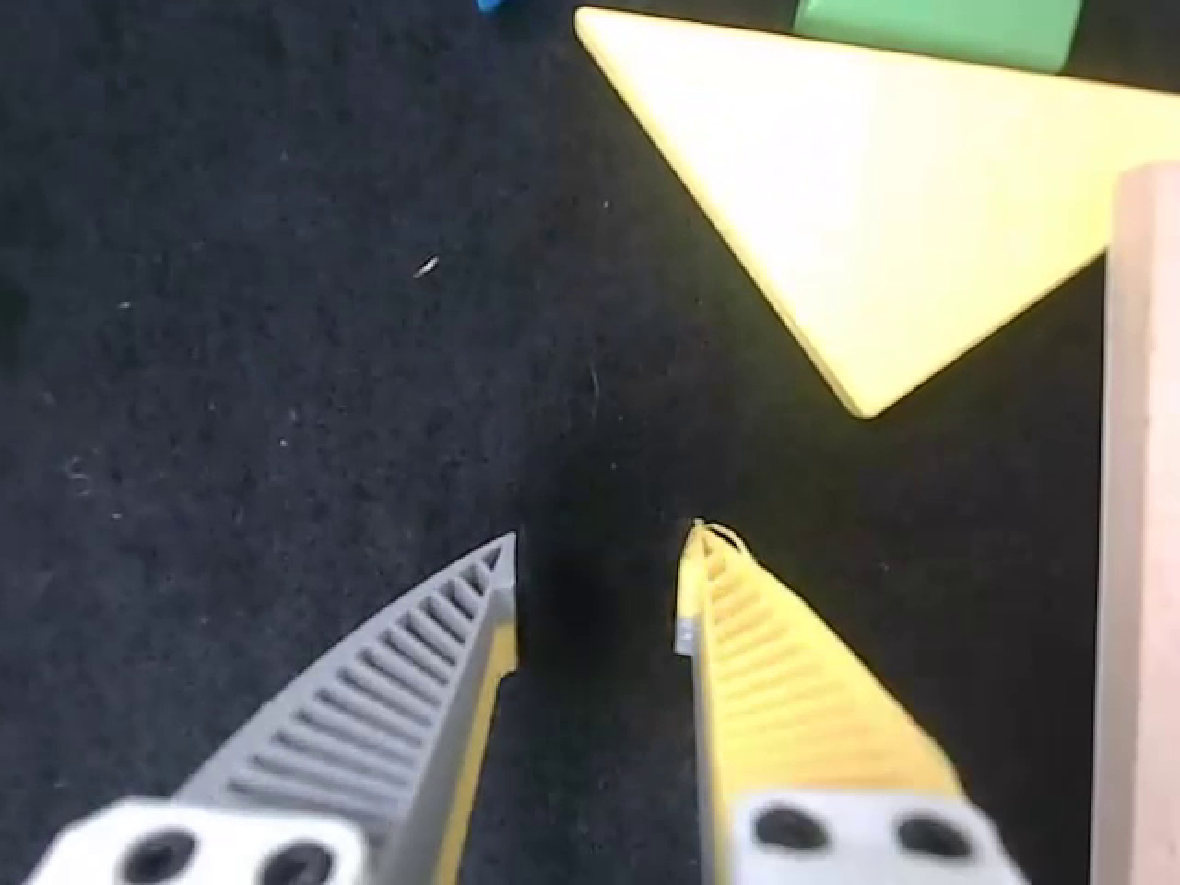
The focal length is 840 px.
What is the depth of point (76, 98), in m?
0.126
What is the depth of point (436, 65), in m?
0.122
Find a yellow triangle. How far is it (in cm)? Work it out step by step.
Position in the image: (867, 185)
Endpoints: (833, 387), (882, 52)
Apparent size = sqrt((882 - 833)^2 + (387 - 52)^2) = 339 px
Real size ≈ 4.4 cm
Depth = focal length * real size / apparent size = 840 * 4.4 / 339 = 10.9 cm
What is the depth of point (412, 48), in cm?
12.2
